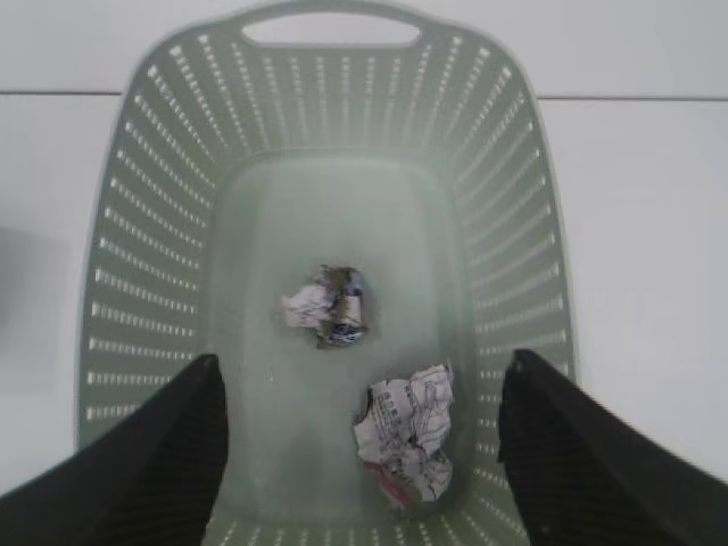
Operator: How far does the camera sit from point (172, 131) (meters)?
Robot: 0.234
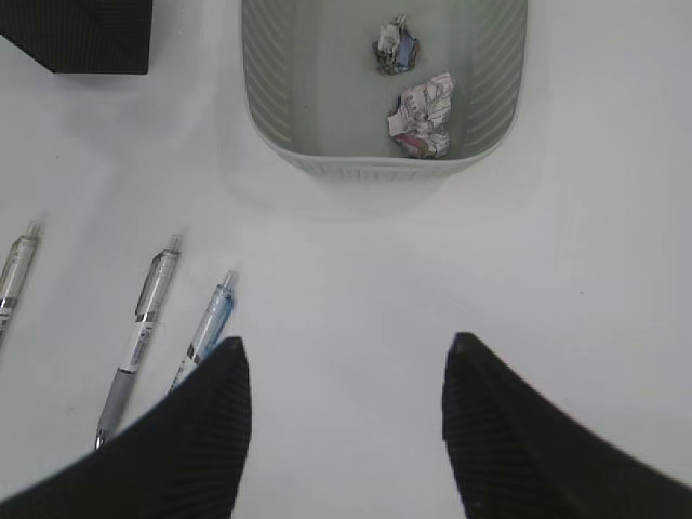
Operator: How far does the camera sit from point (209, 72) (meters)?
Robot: 0.390
